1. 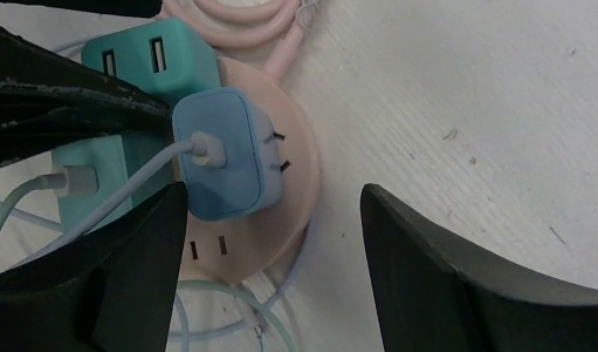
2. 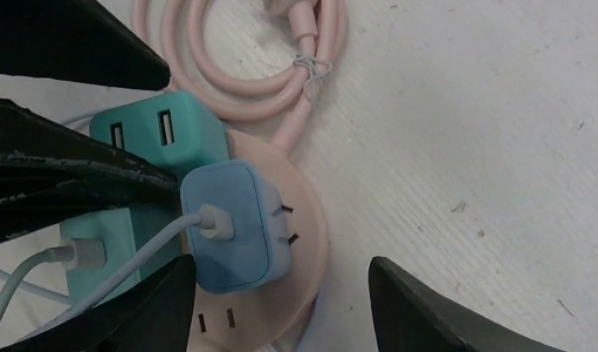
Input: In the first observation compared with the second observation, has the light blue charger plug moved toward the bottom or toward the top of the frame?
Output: Toward the top.
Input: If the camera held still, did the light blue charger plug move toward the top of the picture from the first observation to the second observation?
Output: No.
